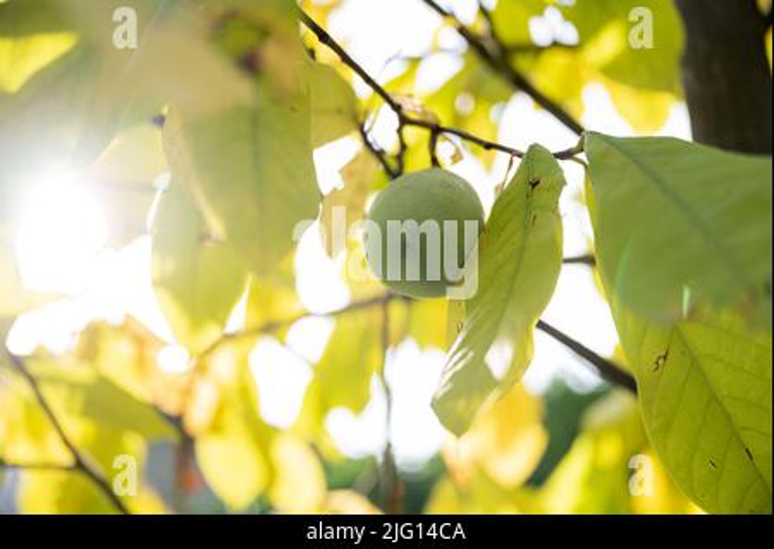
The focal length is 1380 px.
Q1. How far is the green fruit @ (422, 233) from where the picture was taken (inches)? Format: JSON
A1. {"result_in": 30.1}

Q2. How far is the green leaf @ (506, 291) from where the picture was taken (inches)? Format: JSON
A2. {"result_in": 25.5}

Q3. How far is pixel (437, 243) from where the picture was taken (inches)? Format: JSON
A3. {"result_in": 30.0}

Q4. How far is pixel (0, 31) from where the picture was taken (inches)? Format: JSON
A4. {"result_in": 26.7}

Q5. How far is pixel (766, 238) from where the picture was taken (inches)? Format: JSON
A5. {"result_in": 22.0}

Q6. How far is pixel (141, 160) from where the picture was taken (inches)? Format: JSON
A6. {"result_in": 42.0}

